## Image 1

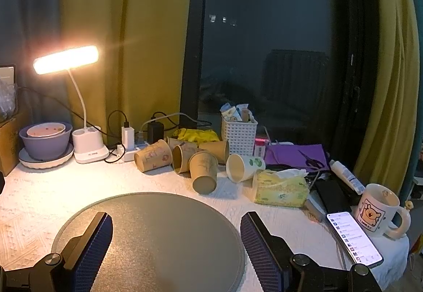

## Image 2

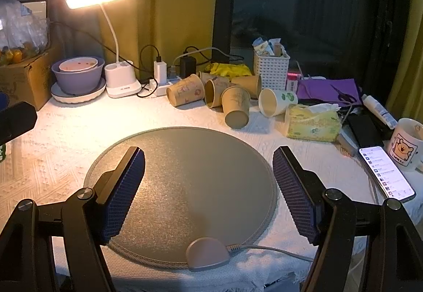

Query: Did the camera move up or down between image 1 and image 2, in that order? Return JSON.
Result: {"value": "down"}
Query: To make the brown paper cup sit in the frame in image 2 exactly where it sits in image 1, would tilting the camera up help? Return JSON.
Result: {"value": "yes"}
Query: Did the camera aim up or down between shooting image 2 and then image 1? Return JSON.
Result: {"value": "up"}
